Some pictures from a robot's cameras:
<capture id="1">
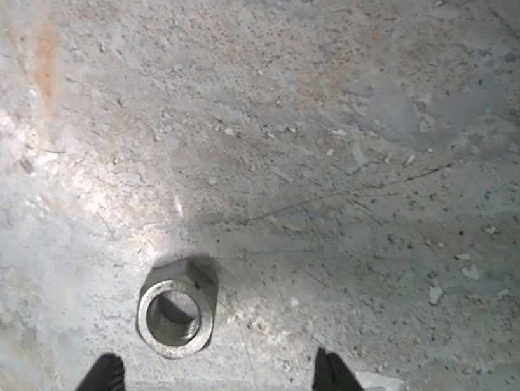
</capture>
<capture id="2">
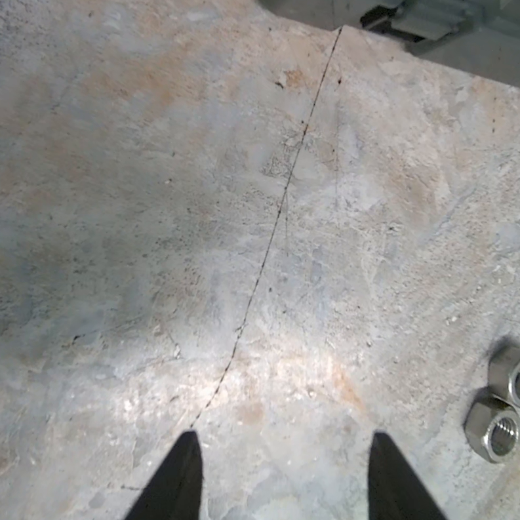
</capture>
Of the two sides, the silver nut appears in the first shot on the left.
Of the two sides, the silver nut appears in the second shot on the right.
